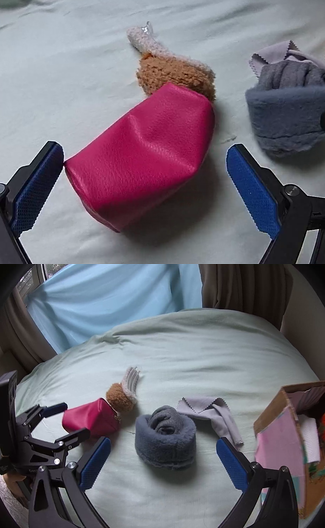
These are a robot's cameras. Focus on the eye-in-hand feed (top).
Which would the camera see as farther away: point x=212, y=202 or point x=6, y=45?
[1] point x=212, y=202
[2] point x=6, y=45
2

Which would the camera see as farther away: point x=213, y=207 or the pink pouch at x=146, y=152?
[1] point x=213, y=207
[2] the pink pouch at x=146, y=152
1

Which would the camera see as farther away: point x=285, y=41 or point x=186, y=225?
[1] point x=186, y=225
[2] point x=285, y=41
2

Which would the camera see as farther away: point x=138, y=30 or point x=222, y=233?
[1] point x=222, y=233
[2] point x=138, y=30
2

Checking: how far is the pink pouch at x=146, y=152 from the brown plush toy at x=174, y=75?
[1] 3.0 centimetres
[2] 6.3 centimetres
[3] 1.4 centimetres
2

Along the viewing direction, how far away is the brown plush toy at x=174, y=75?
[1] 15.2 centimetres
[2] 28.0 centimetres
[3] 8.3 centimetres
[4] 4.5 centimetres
1

